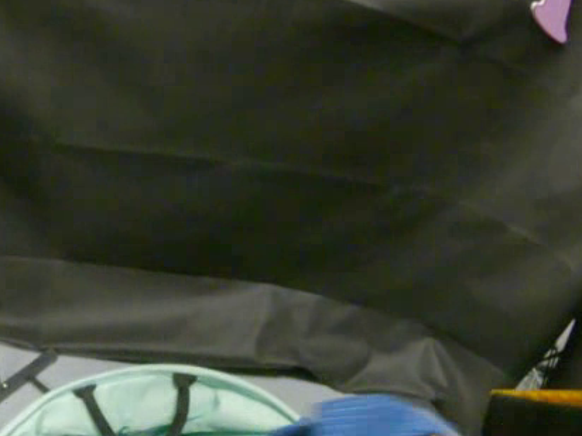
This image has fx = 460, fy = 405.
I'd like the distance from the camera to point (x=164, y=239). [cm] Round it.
Somewhere near 72cm.
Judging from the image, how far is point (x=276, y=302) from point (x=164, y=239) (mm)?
Just about 277mm.
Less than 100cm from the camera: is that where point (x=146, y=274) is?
Yes
